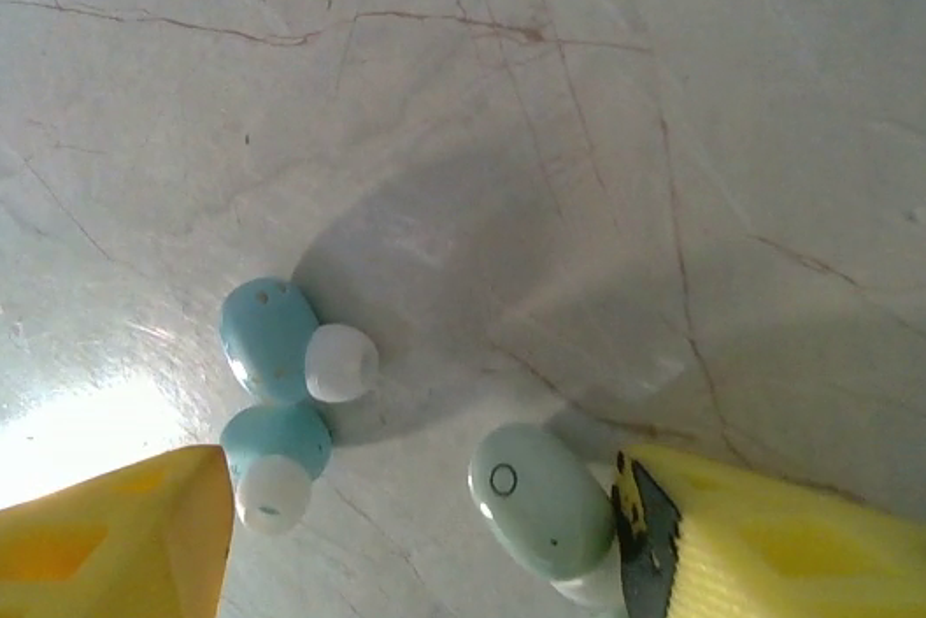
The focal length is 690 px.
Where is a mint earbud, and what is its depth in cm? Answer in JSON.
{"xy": [544, 503], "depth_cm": 9.0}
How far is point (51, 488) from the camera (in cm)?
19.7
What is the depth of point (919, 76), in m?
0.066
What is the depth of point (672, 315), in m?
0.086
